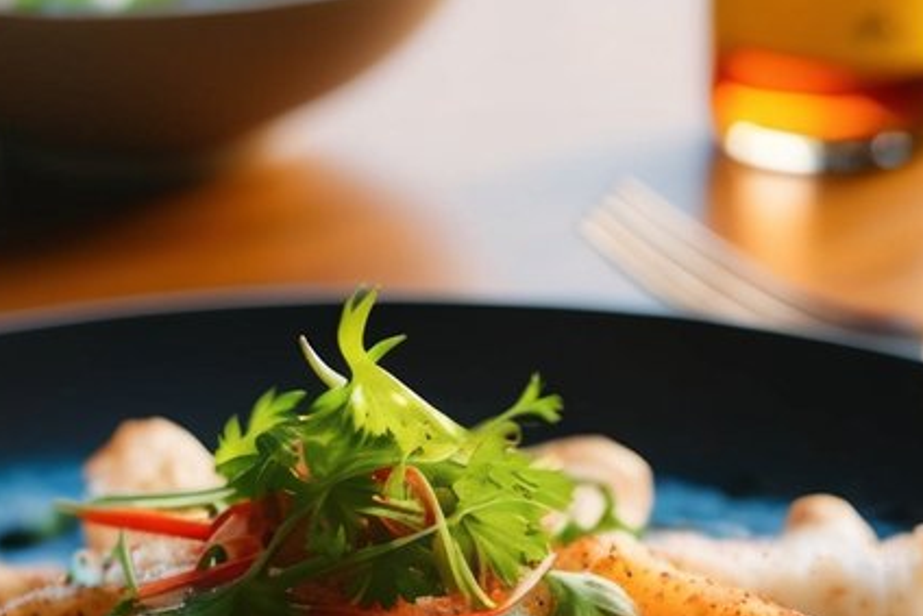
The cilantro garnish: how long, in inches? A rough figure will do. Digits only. 3
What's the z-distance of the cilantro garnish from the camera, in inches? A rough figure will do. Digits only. 29
